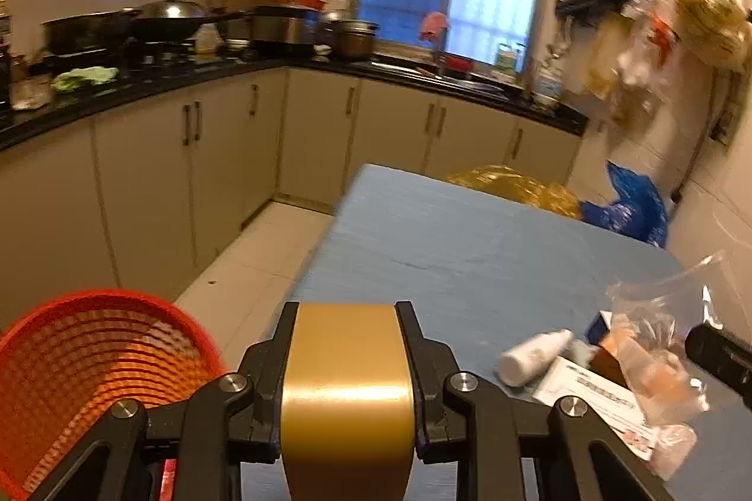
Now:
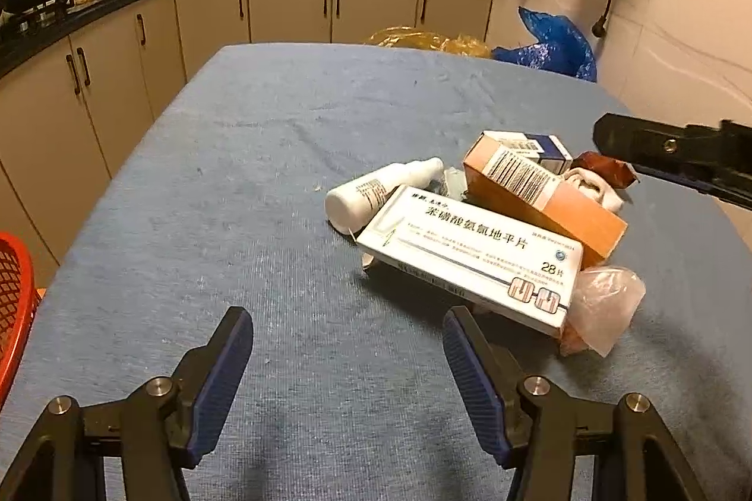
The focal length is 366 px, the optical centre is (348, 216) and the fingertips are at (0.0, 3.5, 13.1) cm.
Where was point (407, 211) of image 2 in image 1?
[565, 378]
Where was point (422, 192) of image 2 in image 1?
[571, 364]
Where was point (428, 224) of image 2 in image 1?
[582, 392]
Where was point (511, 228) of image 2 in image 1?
[627, 396]
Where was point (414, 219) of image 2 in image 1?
[571, 386]
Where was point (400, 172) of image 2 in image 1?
[548, 341]
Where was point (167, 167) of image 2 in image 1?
[348, 291]
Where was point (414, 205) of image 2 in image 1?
[569, 374]
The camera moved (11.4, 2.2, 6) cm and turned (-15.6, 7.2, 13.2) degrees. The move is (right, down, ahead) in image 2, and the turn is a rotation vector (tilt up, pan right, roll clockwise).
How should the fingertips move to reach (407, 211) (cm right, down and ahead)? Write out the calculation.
Match in image 1: (565, 378)
Lens distortion: too large to triangulate
Depth ~ 19.3 cm
Right of the camera = (x - centre x) * depth / focal length = (407 - 348) * 19.3 / 366 = 3.1 cm
Down from the camera = (y - centre y) * depth / focal length = (211 - 216) * 19.3 / 366 = -0.3 cm
From the fingertips = (right, down, depth) - fingertips = (3.1, -0.3, 19.3) - (0.0, 3.5, 13.1) = (3.1, -3.8, 6.2) cm
Between the fingers? no
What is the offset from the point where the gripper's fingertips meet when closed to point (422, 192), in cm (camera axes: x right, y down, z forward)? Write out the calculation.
Match in image 1: (571, 364)
Lens distortion: too large to triangulate
Depth ~ 20.3 cm
Right of the camera = (x - centre x) * depth / focal length = (422 - 348) * 20.3 / 366 = 4.1 cm
Down from the camera = (y - centre y) * depth / focal length = (192 - 216) * 20.3 / 366 = -1.3 cm
From the fingertips = (right, down, depth) - fingertips = (4.1, -1.3, 20.3) - (0.0, 3.5, 13.1) = (4.1, -4.8, 7.2) cm
Between the fingers? no
